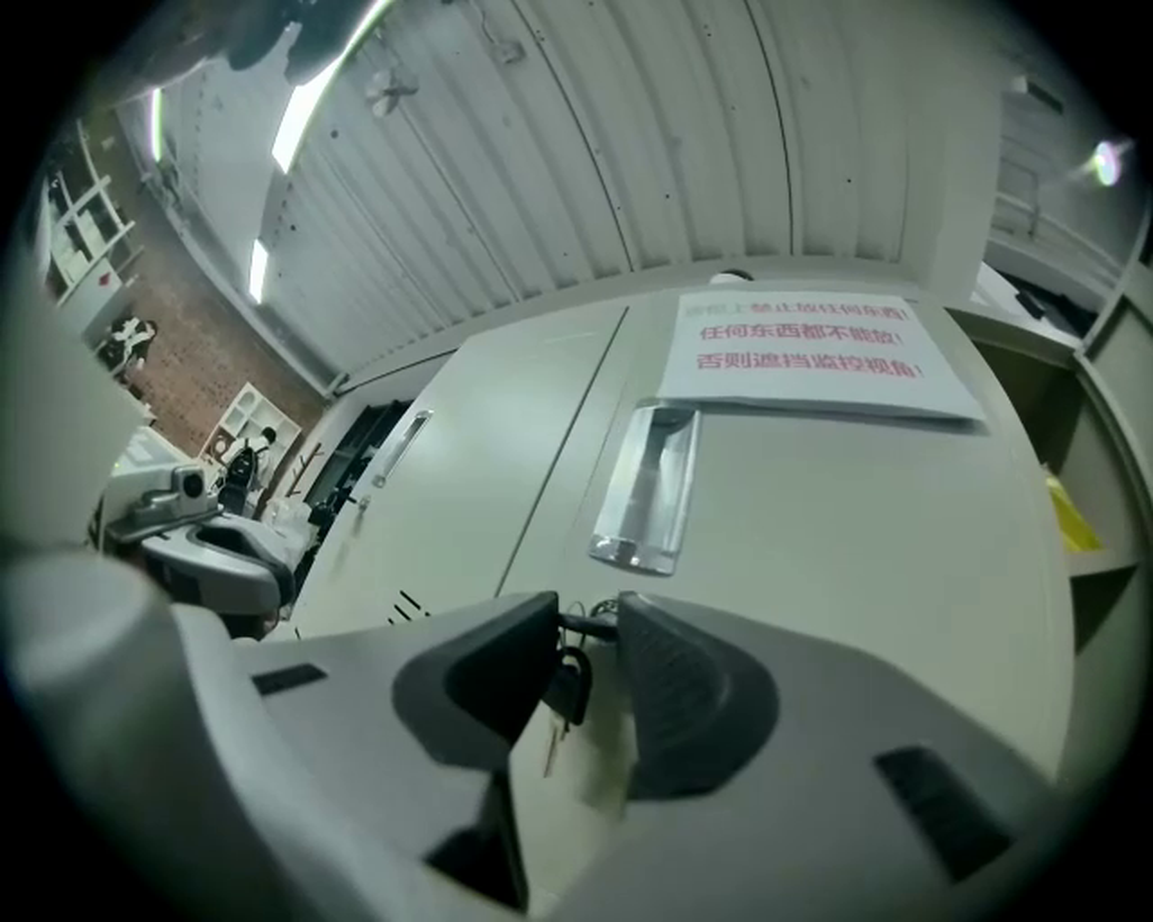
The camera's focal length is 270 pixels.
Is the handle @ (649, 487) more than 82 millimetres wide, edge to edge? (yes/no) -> No.
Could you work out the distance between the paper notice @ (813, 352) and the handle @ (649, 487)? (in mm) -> Approx. 146 millimetres.
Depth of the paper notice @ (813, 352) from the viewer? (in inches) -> Approx. 5.6 inches.
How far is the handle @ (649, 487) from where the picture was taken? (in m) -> Approx. 0.139 metres.
